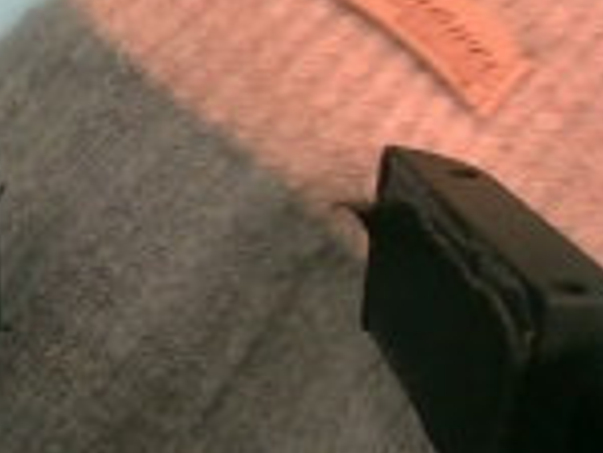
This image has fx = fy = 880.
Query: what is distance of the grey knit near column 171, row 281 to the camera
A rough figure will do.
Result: about 0.12 m
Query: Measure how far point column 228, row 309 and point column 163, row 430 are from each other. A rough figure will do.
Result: about 0.02 m
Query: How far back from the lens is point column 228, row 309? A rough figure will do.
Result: about 0.12 m
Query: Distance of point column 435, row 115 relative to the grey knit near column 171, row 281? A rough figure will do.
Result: about 0.04 m
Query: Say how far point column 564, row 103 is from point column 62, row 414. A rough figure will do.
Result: about 0.08 m
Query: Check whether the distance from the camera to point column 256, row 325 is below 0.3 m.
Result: yes
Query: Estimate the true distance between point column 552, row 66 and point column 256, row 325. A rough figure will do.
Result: about 0.05 m
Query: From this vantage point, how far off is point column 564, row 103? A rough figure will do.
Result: about 0.13 m
